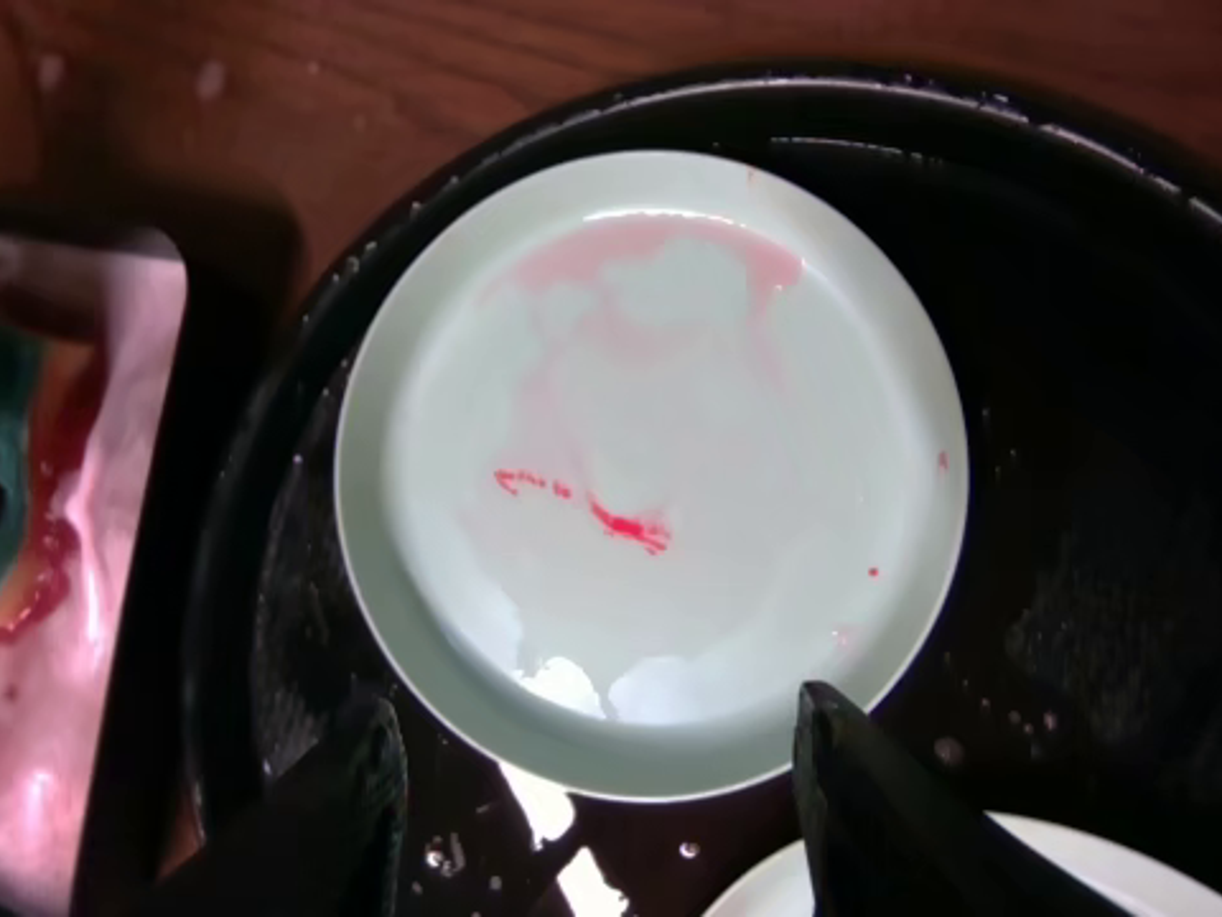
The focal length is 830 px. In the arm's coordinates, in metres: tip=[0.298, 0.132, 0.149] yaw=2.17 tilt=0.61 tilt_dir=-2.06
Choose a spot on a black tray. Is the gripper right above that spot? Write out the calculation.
Black tray: pixel (1146, 696)
Where the gripper would land: (739, 627)
Offset right in the image ≈ 0.102 m
Offset up in the image ≈ -0.014 m
Image right, in the arm's axes = (cos(yaw), sin(yaw)) = (cos(2.17), sin(2.17)) = (-0.564, 0.826)
Image up, in the arm's axes = (-sin(yaw), cos(yaw)) = (-0.826, -0.564)
Move = offset right * image right + offset up * image up = 0.102 * (-0.564, 0.826) + (-0.014) * (-0.826, -0.564) = (-0.046, 0.092) m
Goal = tip + move = (0.298, 0.132) + (-0.046, 0.092) = (0.252, 0.224) m
Distance to move = sqrt((-0.046)^2 + 0.092^2) = 0.103 m
Lined up (within 0.02 m)? 0.103 >= 0.02, so no
